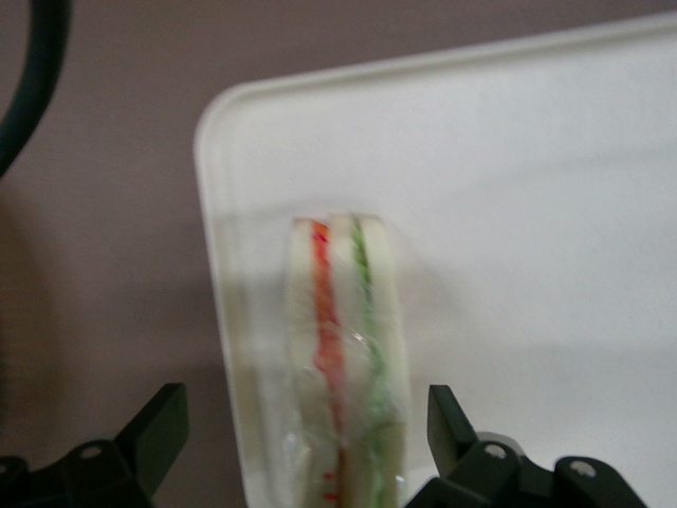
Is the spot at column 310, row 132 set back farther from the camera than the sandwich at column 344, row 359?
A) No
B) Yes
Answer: B) Yes
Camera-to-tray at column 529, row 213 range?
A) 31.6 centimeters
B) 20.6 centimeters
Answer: B) 20.6 centimeters
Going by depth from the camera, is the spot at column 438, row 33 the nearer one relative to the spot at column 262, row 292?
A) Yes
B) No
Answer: A) Yes
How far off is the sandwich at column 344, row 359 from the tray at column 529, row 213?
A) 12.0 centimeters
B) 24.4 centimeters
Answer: A) 12.0 centimeters
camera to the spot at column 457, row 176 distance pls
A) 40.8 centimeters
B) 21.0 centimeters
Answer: B) 21.0 centimeters
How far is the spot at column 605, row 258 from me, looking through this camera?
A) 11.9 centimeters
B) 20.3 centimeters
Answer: B) 20.3 centimeters
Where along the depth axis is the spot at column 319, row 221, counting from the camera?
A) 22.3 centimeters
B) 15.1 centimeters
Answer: A) 22.3 centimeters
